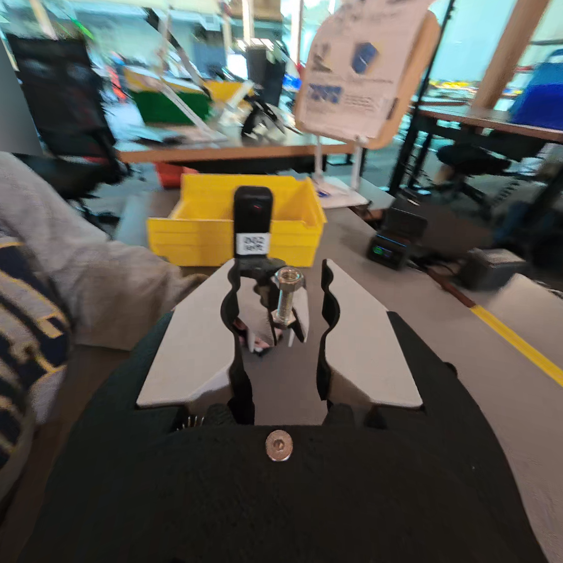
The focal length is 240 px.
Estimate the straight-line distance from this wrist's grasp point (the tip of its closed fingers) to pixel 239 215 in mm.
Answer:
132

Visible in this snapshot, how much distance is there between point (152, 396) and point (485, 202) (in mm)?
2869

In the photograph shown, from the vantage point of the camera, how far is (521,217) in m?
1.526

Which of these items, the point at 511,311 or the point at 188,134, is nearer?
the point at 511,311

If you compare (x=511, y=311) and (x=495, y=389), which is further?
(x=511, y=311)

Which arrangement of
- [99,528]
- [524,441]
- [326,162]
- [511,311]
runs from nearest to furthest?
[99,528], [524,441], [511,311], [326,162]

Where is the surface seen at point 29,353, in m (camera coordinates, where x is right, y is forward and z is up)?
(-0.259, 0.243, -0.074)

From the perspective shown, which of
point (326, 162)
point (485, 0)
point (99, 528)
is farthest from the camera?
point (485, 0)

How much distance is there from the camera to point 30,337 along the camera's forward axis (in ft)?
0.803

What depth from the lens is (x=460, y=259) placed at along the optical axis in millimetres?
487

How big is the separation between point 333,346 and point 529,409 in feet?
1.155

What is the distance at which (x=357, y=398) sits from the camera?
0.065 metres

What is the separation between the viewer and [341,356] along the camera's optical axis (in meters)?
0.075

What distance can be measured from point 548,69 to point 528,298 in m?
1.910

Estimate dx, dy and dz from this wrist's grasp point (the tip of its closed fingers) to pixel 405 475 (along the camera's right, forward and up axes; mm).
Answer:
(24, -108, -51)

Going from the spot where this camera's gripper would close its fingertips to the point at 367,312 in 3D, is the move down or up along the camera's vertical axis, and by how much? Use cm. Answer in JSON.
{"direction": "down", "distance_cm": 2.5}

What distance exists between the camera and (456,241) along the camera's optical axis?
19.58 inches

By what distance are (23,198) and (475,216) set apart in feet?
9.047

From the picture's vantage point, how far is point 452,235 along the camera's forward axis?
504 mm

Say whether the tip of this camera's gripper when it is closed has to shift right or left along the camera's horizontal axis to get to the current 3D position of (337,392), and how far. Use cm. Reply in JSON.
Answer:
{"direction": "right", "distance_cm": 1.7}

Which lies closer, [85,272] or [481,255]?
[85,272]

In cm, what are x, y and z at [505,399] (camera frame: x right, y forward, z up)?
(26.5, 27.9, -14.0)

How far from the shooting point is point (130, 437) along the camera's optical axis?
0.055 m

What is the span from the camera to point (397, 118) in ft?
1.696

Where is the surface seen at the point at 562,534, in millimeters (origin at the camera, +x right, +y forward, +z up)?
(234, 196, -210)

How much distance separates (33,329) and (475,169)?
2707 millimetres

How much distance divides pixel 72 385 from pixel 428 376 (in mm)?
369
